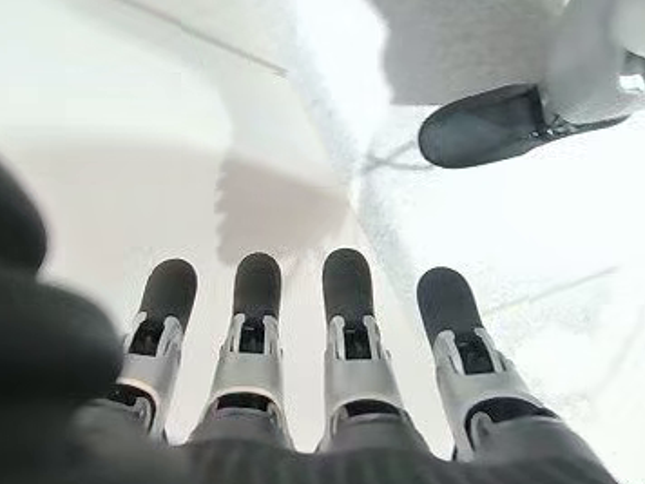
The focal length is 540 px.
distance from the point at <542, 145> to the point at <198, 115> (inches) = 13.8
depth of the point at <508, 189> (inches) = 21.0
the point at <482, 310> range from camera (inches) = 21.6
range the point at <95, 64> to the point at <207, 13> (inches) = 6.7
